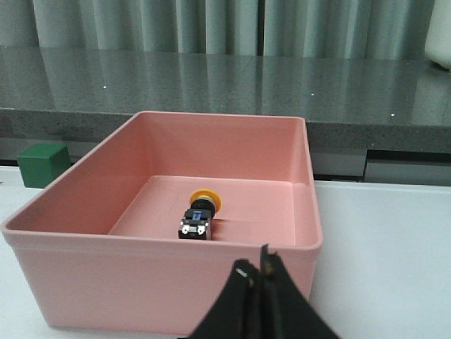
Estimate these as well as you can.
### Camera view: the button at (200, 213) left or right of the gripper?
Left

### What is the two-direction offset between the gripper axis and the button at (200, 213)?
6.1 cm to the left, 11.1 cm down

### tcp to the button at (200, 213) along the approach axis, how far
28.8 cm

